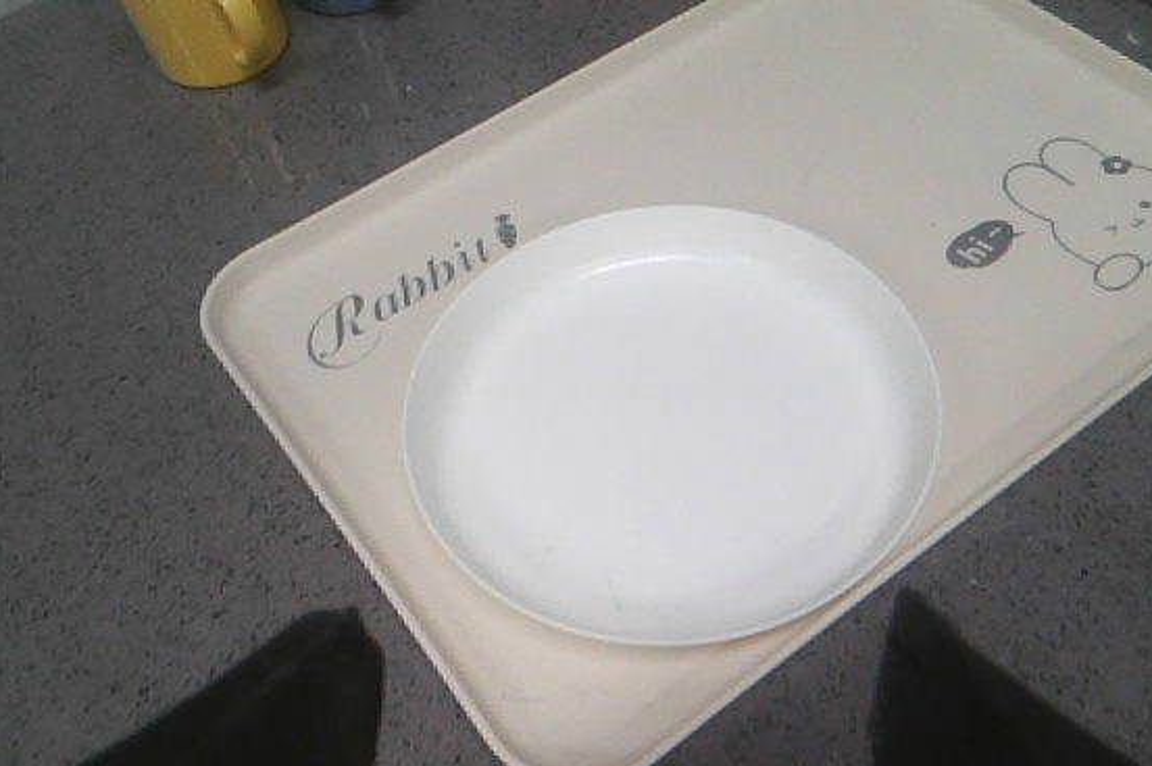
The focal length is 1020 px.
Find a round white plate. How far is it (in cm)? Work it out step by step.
Position in the image: (673, 411)
Edges: (405, 425), (938, 425)
Size in pixels = 938 - 405 = 533 px
Actual size ≈ 18.1 cm
Distance = focal length × actual size / size in pixels = 1020 × 18.1 / 533 = 34.6 cm
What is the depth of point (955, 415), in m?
0.360
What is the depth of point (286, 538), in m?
0.358
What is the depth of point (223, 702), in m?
0.089
